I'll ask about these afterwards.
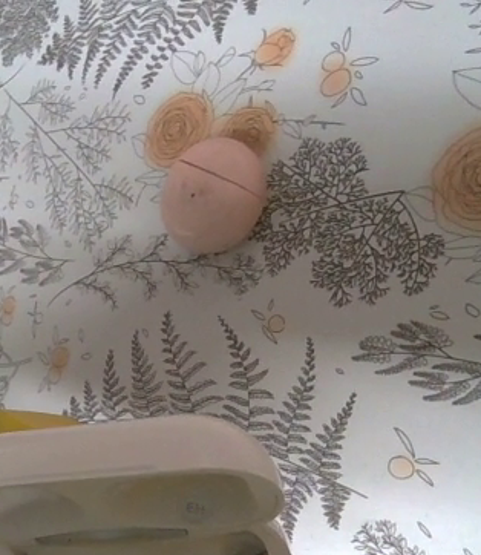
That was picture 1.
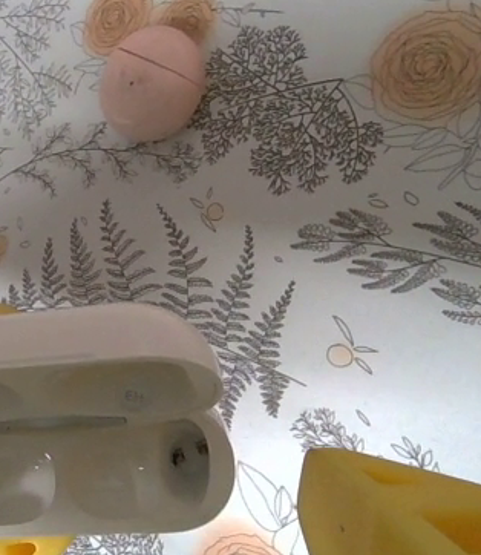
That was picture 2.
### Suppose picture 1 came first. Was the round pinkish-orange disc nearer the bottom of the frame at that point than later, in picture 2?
yes

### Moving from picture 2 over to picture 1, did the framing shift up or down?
up

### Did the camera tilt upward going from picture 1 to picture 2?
no

